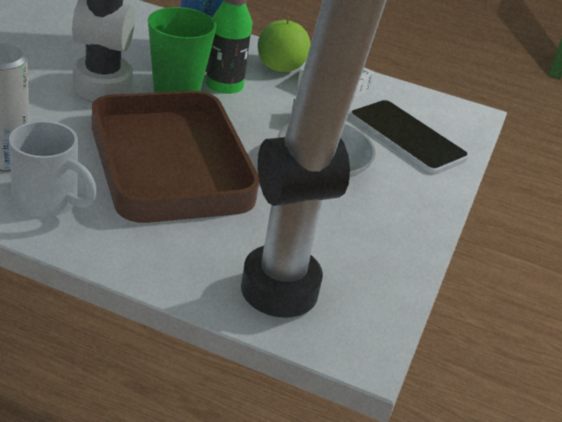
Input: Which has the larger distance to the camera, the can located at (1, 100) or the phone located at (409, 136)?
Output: The phone.
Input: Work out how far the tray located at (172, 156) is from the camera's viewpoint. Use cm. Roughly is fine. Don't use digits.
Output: One hundred three centimetres.
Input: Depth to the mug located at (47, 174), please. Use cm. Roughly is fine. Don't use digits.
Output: Eighty-nine centimetres.
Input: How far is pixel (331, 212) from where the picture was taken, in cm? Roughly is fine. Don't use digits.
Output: One hundred centimetres.
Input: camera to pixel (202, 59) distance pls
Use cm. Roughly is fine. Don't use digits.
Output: One hundred eleven centimetres.
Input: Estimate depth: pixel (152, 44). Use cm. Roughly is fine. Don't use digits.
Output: One hundred ten centimetres.
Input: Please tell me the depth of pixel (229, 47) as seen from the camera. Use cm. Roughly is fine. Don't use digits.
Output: One hundred thirteen centimetres.
